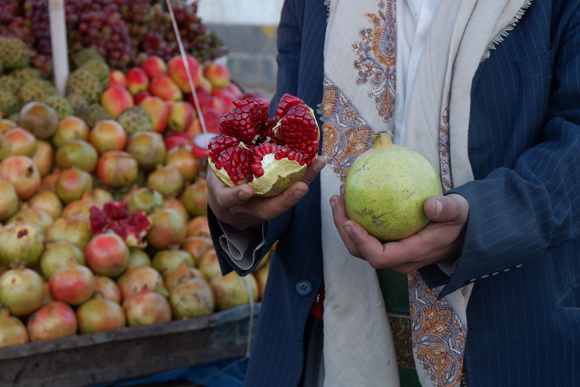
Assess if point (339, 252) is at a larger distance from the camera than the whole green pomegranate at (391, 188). Yes.
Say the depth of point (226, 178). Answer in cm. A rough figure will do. 79 centimetres.
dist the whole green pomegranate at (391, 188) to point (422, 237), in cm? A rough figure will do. 6 centimetres.
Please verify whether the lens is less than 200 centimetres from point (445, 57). Yes.
